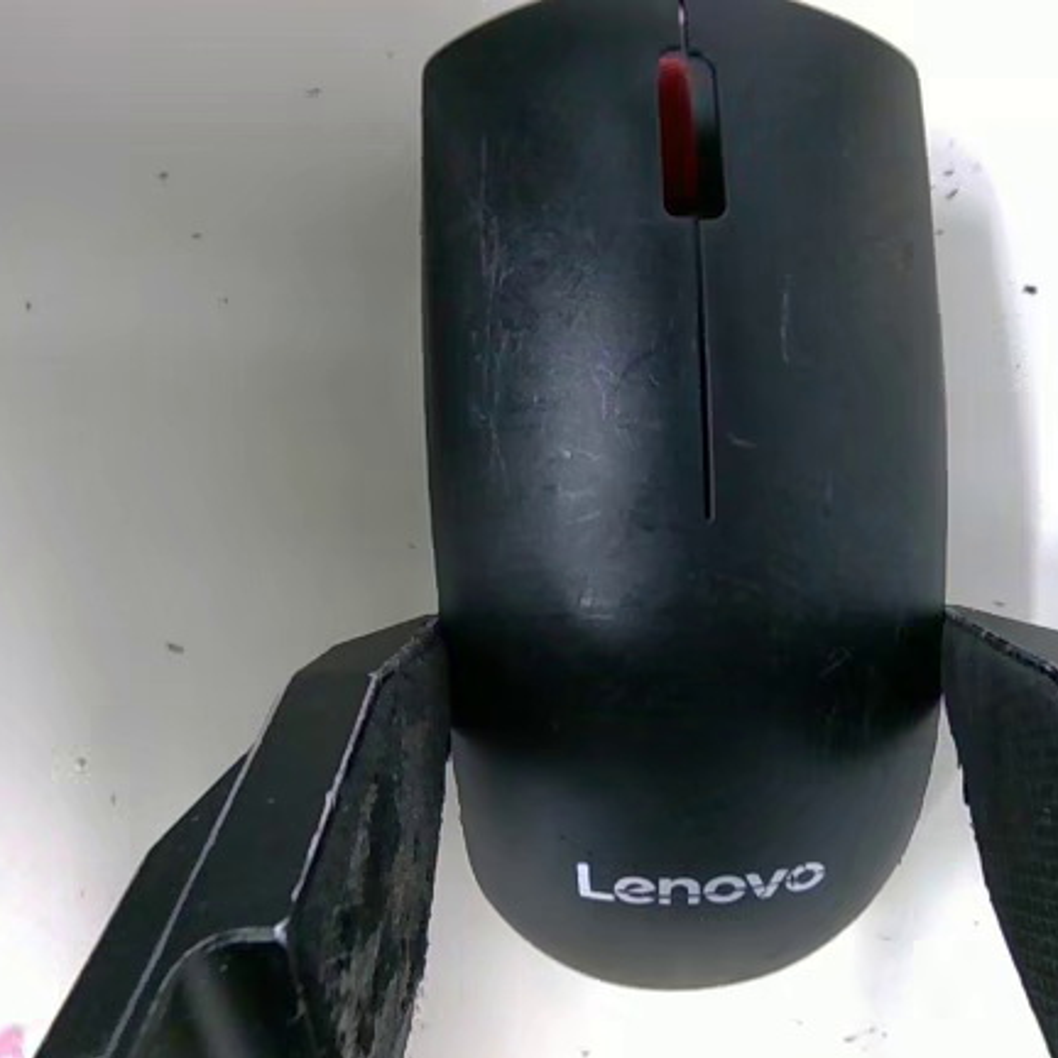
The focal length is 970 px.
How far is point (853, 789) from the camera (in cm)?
9.2
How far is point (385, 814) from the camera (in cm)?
7.3
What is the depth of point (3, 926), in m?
0.134
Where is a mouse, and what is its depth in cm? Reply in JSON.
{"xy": [679, 280], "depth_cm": 8.8}
